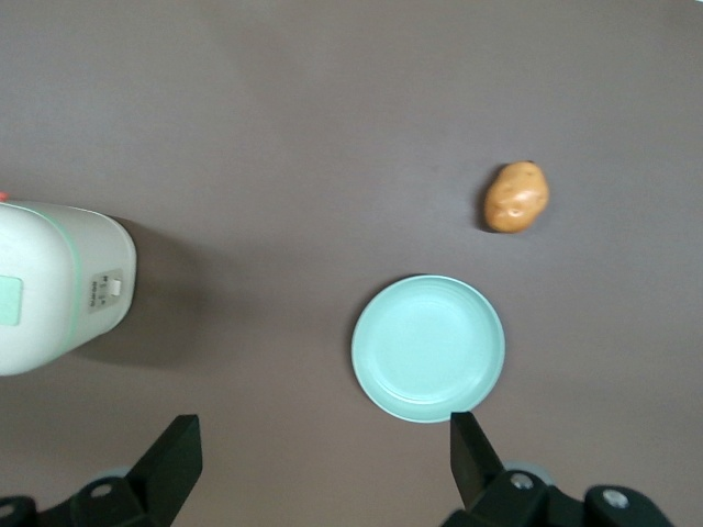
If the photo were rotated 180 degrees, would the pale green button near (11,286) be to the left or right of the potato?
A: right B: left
A: right
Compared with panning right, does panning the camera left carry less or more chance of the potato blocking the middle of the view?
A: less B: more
A: less
